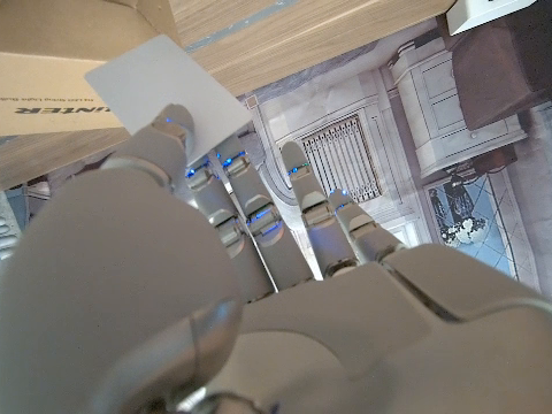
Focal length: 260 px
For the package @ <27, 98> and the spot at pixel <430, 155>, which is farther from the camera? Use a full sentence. Out of the package @ <27, 98> and the spot at pixel <430, 155>, the one further from the camera is the spot at pixel <430, 155>.
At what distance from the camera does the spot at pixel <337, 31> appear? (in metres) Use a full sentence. The spot at pixel <337, 31> is at a depth of 0.492 m.
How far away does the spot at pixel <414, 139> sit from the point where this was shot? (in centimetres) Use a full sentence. From the lens, the spot at pixel <414, 139> is about 61.2 cm away.
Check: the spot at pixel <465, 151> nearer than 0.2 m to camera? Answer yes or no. No
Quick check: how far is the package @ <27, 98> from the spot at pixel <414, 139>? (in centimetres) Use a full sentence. The package @ <27, 98> and the spot at pixel <414, 139> are 66.8 cm apart.
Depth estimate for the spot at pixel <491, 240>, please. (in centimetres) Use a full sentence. From the lens, the spot at pixel <491, 240> is about 60.1 cm away.
